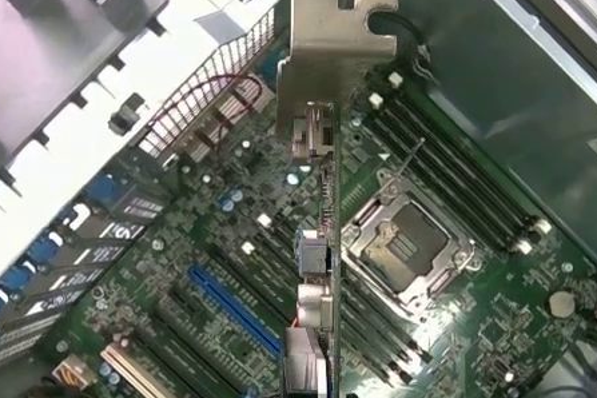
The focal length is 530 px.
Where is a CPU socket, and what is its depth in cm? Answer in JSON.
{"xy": [405, 245], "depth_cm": 37.9}
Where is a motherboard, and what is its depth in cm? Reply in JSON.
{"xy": [469, 294], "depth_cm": 38.3}
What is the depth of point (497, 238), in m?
0.381
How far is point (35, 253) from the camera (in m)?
0.254
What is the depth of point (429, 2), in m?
0.279
